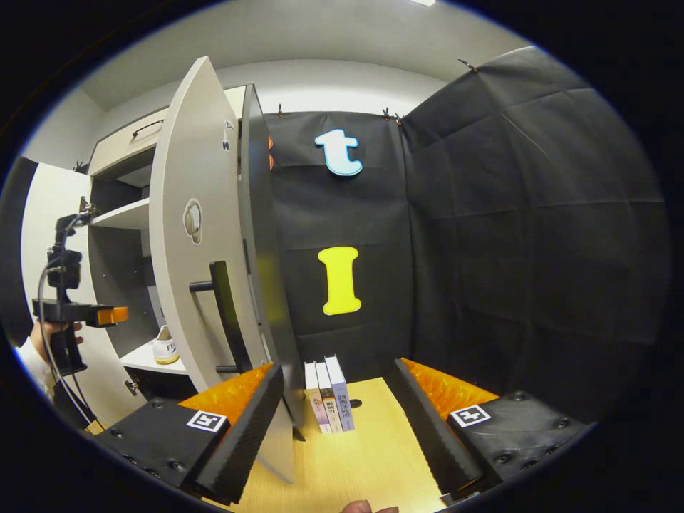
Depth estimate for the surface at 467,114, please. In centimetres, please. The surface at 467,114 appears at a camera distance of 59.1 cm.
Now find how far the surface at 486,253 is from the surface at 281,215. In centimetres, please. The distance from the surface at 281,215 to the surface at 486,253 is 79.9 cm.
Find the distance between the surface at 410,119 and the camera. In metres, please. Relative to the camera, the surface at 410,119 sits at a depth of 0.957 m.
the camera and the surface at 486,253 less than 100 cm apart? yes
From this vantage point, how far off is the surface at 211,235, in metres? The distance from the camera to the surface at 211,235 is 0.238 m.
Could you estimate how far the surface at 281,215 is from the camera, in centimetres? Along the camera's viewing axis, the surface at 281,215 is 91.1 cm out.
